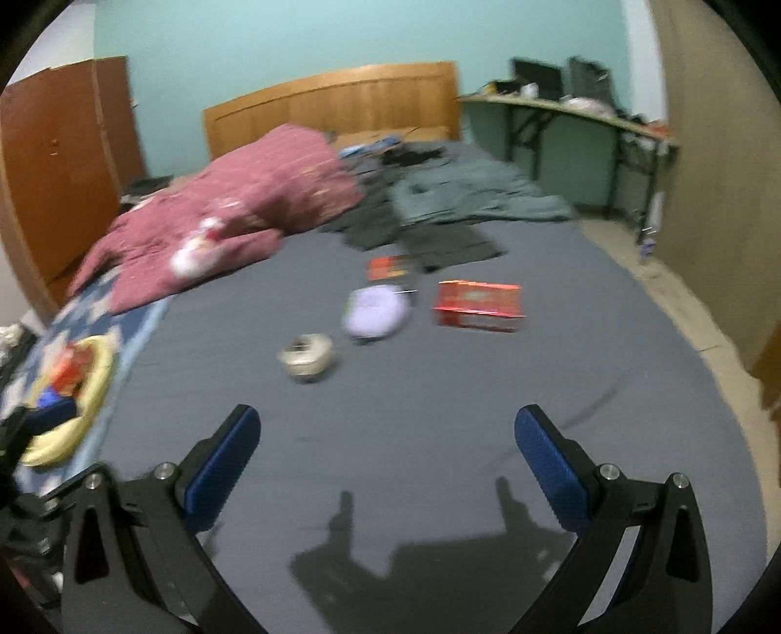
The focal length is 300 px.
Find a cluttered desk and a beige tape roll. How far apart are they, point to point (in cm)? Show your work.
Cluttered desk: at (576, 112), depth ~ 81.2 cm
Beige tape roll: at (308, 361), depth ~ 26.9 cm
Difference in the image plane ~ 122.0 cm
Depth difference = 81.2 - 26.9 = 54.3 cm
Distance = sqrt(difference in the image plane**2 + depth difference**2) = sqrt(122.0**2 + 54.3**2) = 133.5 cm
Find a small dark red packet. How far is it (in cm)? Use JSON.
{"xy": [391, 267], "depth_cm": 37.8}
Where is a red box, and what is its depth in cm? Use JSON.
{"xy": [479, 305], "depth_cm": 29.6}
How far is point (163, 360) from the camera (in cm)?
33.0
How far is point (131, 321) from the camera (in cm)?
40.8
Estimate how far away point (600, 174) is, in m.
1.383
